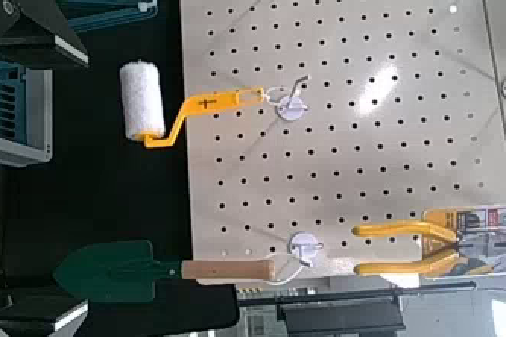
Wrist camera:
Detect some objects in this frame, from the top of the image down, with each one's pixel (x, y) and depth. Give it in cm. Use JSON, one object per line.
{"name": "yellow paint roller", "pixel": [140, 84], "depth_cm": 35.6}
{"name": "metal pegboard hook", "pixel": [290, 107], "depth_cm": 41.4}
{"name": "metal pegboard hook", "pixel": [303, 246], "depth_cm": 39.6}
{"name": "yellow handled pliers", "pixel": [447, 257], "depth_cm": 31.0}

